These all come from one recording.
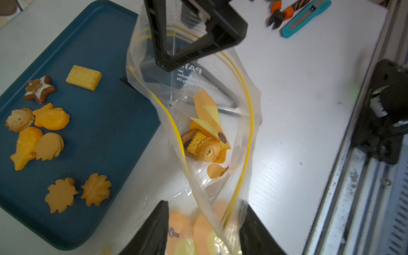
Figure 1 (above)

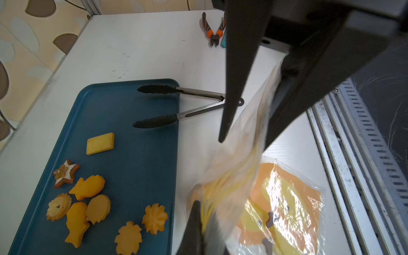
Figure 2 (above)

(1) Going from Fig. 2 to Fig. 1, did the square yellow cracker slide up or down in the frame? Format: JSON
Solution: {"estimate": "up"}
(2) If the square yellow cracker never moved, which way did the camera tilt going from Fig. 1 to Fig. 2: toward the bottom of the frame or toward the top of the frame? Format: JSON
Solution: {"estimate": "toward the top of the frame"}
